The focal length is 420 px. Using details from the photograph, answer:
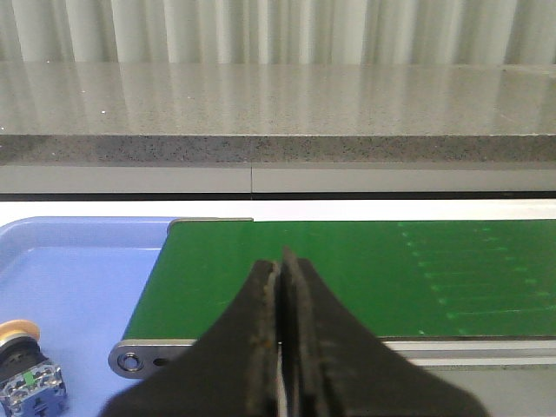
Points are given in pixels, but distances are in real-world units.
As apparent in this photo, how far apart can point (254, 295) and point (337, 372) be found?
0.035 m

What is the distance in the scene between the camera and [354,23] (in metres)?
1.012

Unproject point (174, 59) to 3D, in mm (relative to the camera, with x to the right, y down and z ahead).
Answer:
(-260, -323, 1064)

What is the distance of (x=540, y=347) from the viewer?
0.269 metres

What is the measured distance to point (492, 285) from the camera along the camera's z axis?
12.38 inches

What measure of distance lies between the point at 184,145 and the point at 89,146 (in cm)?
12.4

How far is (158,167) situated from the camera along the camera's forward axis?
1.916 feet

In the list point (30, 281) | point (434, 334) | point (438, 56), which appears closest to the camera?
point (434, 334)

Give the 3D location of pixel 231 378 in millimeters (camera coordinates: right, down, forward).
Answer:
(-7, 27, 61)

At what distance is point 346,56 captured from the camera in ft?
3.416

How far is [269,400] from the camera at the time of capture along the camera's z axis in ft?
0.207

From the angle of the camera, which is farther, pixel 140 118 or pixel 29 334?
pixel 140 118

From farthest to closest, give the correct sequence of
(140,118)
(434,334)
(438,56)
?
1. (438,56)
2. (140,118)
3. (434,334)

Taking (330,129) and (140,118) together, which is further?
(140,118)

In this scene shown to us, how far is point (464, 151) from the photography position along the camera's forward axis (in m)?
0.566

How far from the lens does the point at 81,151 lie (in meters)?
0.567

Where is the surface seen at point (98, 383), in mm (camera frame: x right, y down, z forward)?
(-133, 144, 318)

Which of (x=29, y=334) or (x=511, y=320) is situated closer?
(x=511, y=320)

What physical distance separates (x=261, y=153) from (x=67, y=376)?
338 millimetres

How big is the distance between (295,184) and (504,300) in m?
0.342

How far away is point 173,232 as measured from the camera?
38.1cm

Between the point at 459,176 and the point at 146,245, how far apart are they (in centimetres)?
42.5

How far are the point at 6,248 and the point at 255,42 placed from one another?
75.1 cm
